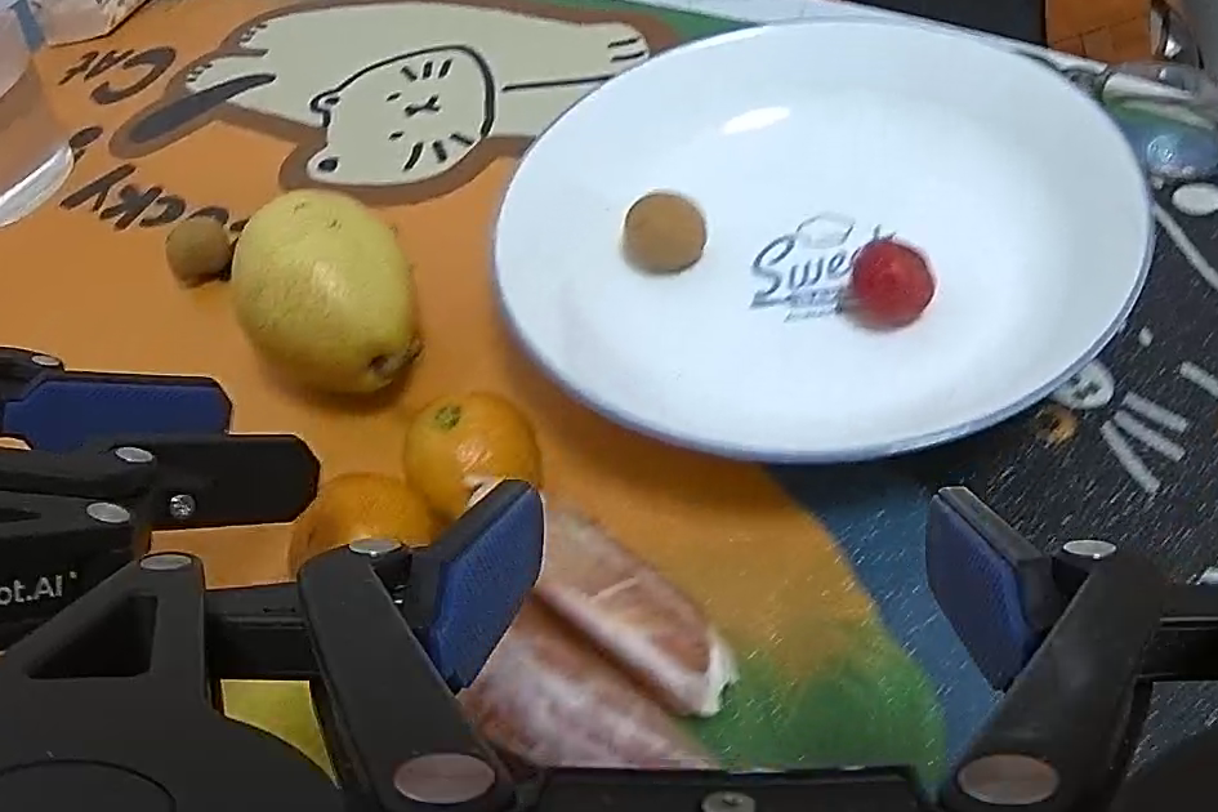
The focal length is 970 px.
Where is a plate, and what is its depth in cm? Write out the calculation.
Position in the image: (1102, 192)
Edge pixels: (491, 260), (1153, 224)
Span in pixels = √((1153 − 491)² + (260 − 224)²) = 663 px
Actual span ≈ 20.2 cm
Depth = focal length × actual span ÷ span in pixels = 970 × 20.2 ÷ 663 = 29.6 cm
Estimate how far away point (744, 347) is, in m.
0.300
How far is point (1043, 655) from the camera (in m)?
0.072
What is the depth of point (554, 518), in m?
0.234
